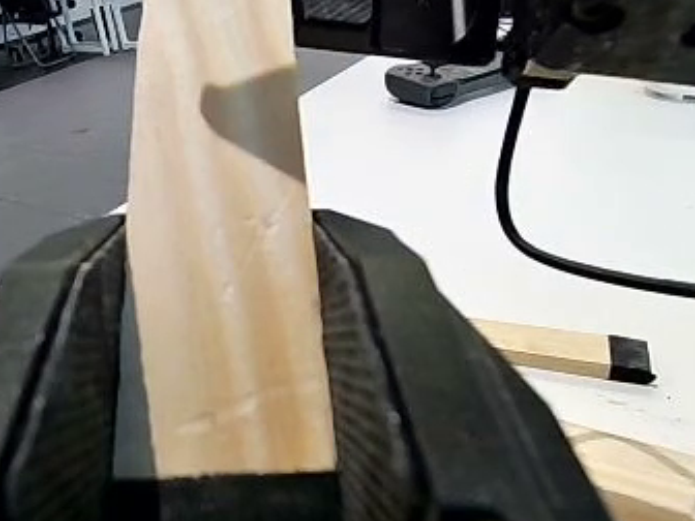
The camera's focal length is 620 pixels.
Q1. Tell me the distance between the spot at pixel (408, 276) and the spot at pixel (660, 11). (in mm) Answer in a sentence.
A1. The vector from the spot at pixel (408, 276) to the spot at pixel (660, 11) has a length of 54 mm.

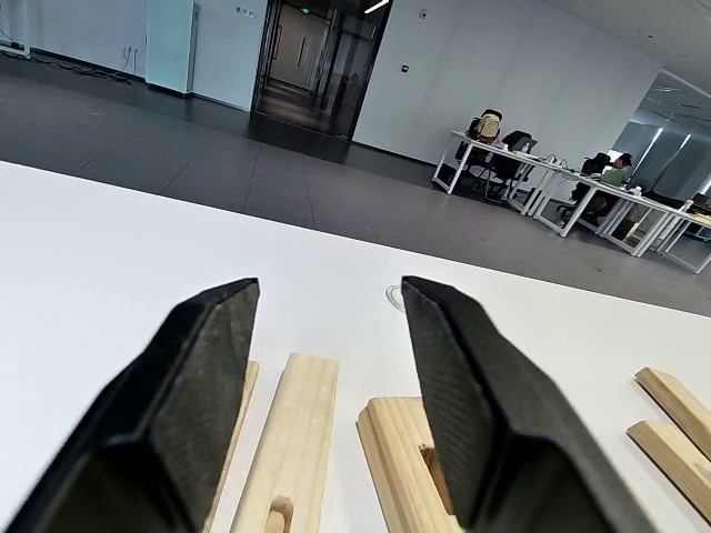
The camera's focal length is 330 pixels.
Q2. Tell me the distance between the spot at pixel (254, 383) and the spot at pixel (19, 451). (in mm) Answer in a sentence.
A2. The vector from the spot at pixel (254, 383) to the spot at pixel (19, 451) has a length of 115 mm.

